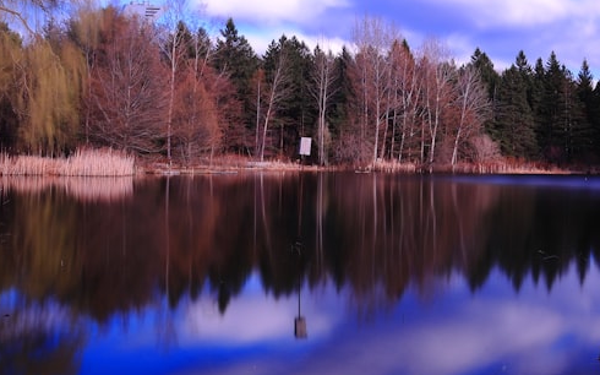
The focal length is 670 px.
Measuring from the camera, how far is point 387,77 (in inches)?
1751

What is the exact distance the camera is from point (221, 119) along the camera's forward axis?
1701 inches

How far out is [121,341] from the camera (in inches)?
261

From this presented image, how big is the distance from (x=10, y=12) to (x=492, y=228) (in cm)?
1826

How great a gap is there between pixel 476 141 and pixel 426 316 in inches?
1612

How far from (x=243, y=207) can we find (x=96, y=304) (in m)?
10.3

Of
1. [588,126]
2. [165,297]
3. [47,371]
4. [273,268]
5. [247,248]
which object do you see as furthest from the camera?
[588,126]

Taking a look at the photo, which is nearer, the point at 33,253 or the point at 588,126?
the point at 33,253

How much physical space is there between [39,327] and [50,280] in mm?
2319

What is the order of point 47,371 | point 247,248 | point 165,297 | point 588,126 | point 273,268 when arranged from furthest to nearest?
point 588,126 → point 247,248 → point 273,268 → point 165,297 → point 47,371

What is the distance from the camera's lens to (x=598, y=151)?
169ft

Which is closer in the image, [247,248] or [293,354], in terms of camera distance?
[293,354]

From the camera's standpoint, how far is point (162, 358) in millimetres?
6128

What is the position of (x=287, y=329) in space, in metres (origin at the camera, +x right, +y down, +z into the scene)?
(-0.12, 1.45, 7.06)

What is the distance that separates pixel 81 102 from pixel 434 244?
21.6m

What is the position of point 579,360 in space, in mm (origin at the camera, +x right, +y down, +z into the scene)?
(2479, 1527, 5916)

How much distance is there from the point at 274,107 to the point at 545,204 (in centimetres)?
3031

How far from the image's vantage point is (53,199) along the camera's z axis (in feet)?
61.9

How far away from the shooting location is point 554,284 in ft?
29.9

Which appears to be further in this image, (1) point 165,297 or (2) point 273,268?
(2) point 273,268

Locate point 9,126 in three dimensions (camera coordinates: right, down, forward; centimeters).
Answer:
(-1182, -252, 2819)

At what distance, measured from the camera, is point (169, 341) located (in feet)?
21.9

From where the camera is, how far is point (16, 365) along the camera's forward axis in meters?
5.90
